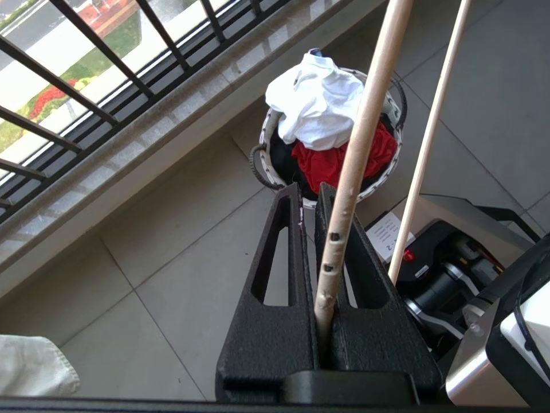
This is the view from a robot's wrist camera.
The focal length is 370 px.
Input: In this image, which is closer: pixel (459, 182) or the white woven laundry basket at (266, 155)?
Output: white woven laundry basket at (266, 155)
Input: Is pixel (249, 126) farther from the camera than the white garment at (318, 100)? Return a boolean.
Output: True
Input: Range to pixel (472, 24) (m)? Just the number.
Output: 1.292
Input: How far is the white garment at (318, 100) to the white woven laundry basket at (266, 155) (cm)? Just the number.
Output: 20.1
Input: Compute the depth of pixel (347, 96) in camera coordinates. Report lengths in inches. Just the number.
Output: 35.4
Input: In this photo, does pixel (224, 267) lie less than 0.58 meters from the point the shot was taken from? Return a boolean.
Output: False
